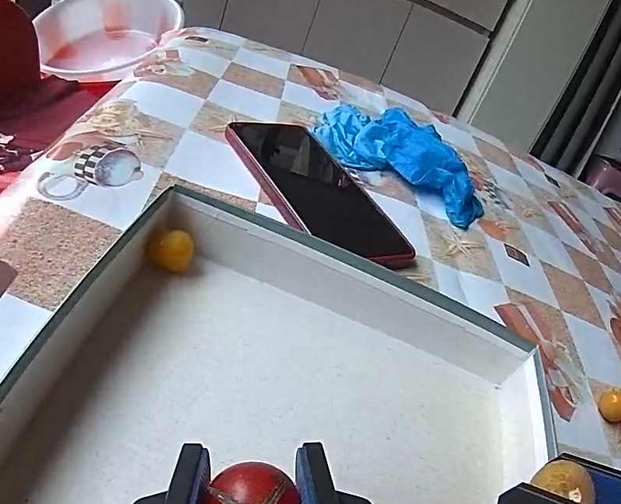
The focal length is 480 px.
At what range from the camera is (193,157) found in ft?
1.036

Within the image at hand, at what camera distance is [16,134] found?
68.3 cm

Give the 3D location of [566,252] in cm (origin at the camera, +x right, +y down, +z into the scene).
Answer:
(26.5, -1.0, 44.7)

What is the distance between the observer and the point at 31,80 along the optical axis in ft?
2.597

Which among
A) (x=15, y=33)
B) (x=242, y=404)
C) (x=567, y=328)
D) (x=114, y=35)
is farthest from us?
(x=114, y=35)

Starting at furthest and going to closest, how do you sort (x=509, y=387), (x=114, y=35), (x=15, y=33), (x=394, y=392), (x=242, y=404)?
(x=114, y=35) → (x=15, y=33) → (x=509, y=387) → (x=394, y=392) → (x=242, y=404)

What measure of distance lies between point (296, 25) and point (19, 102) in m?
0.992

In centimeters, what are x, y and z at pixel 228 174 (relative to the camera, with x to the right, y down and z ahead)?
(-5.3, -5.3, 31.4)

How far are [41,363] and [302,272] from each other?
0.434ft

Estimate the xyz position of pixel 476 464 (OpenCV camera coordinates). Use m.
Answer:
(0.081, 0.096, 0.201)

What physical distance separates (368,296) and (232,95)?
0.885ft

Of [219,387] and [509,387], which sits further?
[509,387]

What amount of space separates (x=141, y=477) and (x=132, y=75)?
37.0 cm

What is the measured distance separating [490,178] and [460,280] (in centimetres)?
23.7

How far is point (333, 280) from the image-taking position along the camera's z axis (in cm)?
23.6

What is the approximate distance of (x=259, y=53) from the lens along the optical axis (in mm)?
555

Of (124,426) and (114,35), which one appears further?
(114,35)

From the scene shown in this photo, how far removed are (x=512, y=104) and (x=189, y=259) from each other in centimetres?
155.6

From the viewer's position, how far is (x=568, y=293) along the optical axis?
1.237 feet

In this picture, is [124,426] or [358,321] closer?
[124,426]

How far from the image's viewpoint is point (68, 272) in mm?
199

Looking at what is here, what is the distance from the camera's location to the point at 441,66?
154.1cm

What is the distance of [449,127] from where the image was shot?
1.939ft
